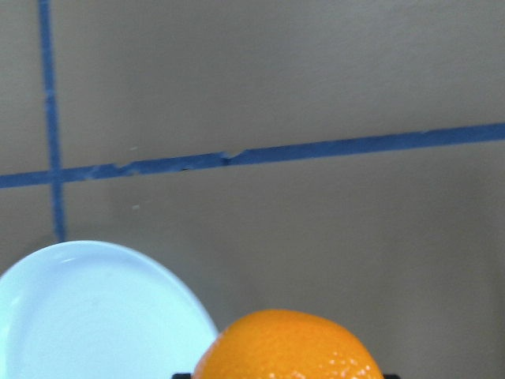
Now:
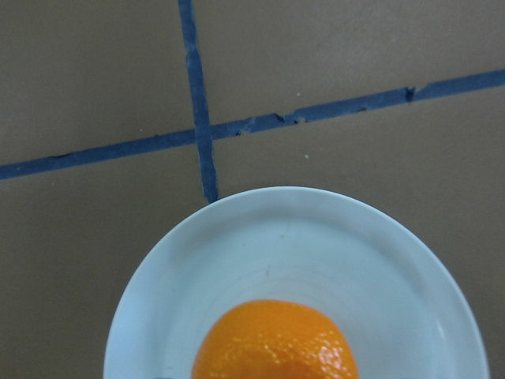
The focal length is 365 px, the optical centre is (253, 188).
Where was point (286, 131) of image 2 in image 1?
[121, 181]
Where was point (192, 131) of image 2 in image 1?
[47, 172]
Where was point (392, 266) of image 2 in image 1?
[186, 308]
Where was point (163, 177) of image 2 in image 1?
[23, 211]
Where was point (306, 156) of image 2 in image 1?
[137, 206]
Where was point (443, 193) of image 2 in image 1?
[239, 250]
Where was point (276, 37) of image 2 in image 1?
[121, 90]
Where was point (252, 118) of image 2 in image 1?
[96, 165]
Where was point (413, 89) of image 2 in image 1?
[228, 155]
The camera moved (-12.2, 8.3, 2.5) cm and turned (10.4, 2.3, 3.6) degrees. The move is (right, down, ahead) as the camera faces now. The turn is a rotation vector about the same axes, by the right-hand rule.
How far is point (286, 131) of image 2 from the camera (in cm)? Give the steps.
In image 1: (121, 181)
Lens distortion: small
Without the rotation = (121, 181) rotated by (-10.4, -2.3, -3.6) degrees = (104, 257)
Shift in x = 104 - 286 = -182 px
Pixels from centre = 104 - 253 = -149 px
Depth = (focal length × move right - pixels from centre × move ahead) / shift = (365 × (-12.2) - (-149) × 2.5) / (-182) = (-4453 - (-372.5)) / (-182) = -4080.5 / (-182) = 22.4 cm
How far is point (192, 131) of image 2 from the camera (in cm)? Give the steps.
In image 1: (47, 172)
Lens distortion: small
Without the rotation = (47, 172) rotated by (-10.4, -2.3, -3.6) degrees = (26, 253)
Shift in x = 26 - 192 = -166 px
Pixels from centre = 26 - 253 = -227 px
Depth = (focal length × move right - pixels from centre × move ahead) / shift = (365 × (-12.2) - (-227) × 2.5) / (-166) = (-4453 - (-567.5)) / (-166) = -3885.5 / (-166) = 23.4 cm
